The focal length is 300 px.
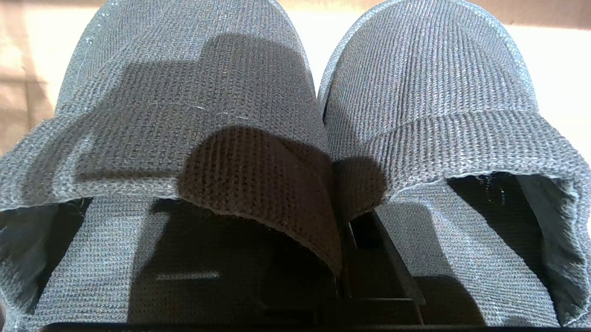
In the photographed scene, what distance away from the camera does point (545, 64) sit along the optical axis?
479 mm

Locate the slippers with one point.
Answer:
(296,119)

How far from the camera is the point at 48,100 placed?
0.474m

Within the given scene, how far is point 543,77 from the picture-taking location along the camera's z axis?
1.582 feet
